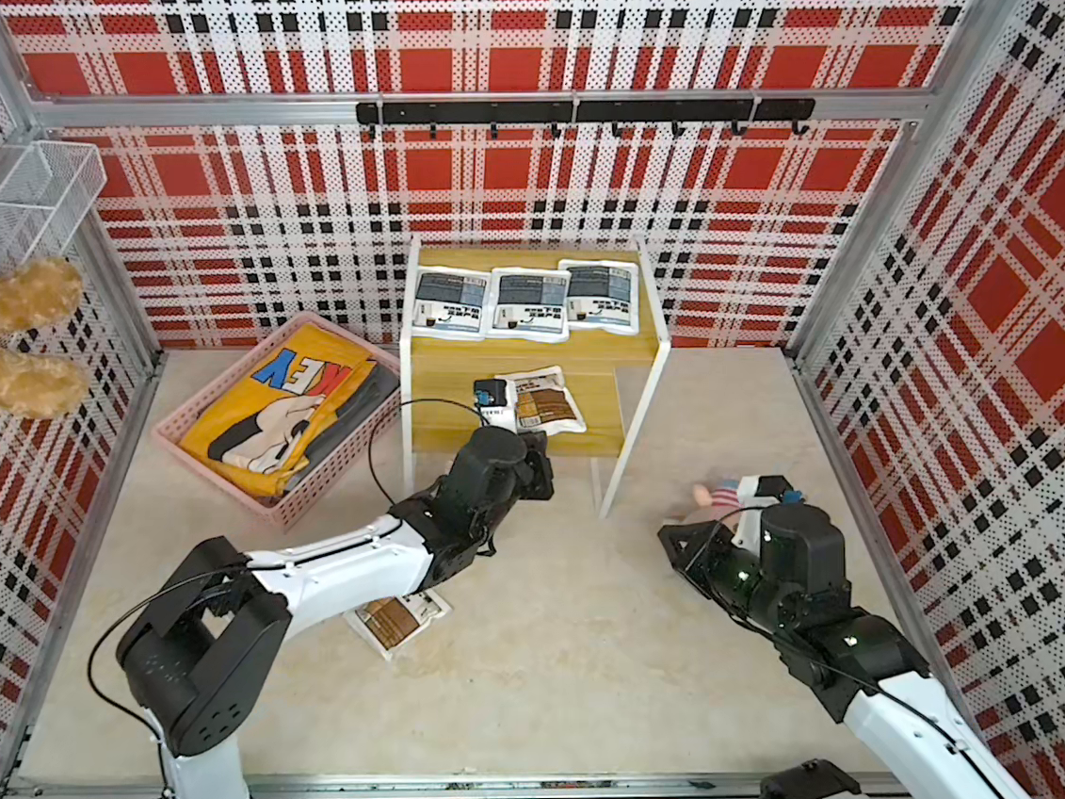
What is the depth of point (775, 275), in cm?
116.8
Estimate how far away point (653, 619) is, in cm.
92.8
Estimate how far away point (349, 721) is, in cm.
83.6
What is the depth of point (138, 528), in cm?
101.6
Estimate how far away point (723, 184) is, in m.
1.04
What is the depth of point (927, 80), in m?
0.91
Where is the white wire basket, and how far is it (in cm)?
(32, 205), 78.9 cm
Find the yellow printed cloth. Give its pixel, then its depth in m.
(257, 434), 1.032 m
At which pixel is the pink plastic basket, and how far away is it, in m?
(169, 438), 1.034 m
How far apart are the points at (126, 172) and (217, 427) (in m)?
0.39
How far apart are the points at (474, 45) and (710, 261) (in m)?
0.54
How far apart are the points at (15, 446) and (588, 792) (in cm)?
84.1
